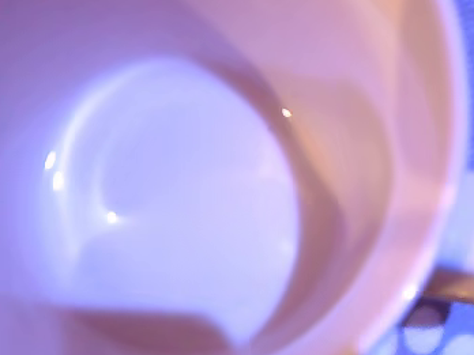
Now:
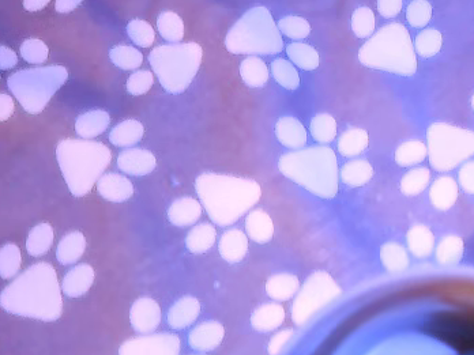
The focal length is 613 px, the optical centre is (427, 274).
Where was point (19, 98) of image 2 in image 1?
out of view
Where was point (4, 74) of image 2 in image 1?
out of view
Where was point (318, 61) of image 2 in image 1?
out of view
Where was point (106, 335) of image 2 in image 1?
out of view
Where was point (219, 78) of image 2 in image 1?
out of view
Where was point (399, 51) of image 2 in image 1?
out of view
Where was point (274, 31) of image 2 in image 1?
out of view
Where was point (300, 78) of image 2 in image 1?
out of view
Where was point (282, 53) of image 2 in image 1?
out of view
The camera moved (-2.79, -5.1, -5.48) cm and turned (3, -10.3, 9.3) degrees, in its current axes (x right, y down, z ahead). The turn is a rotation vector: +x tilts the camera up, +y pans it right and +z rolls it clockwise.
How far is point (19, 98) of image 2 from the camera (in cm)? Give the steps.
Match in image 1: out of view, so can't triangulate
Depth ≈ 21.4 cm
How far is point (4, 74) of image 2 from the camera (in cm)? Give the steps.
Match in image 1: out of view, so can't triangulate
Depth ≈ 21.5 cm
